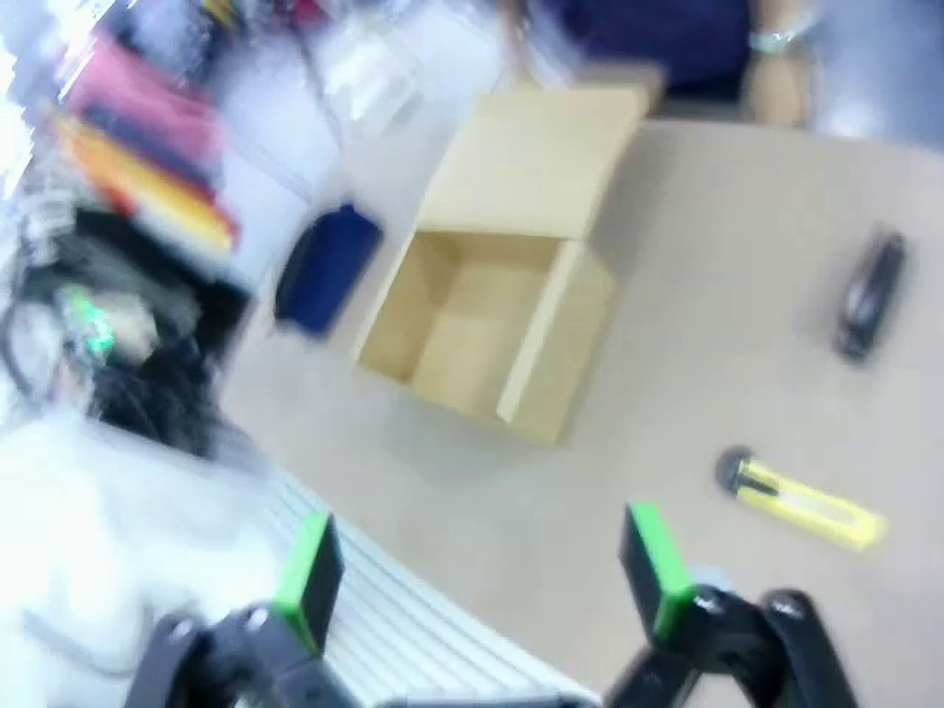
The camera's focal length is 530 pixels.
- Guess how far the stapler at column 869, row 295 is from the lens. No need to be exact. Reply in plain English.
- The depth at the stapler at column 869, row 295 is 33 centimeters.
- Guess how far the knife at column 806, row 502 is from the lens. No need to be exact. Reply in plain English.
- The depth at the knife at column 806, row 502 is 35 centimeters.
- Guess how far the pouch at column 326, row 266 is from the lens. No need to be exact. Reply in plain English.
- The depth at the pouch at column 326, row 266 is 78 centimeters.
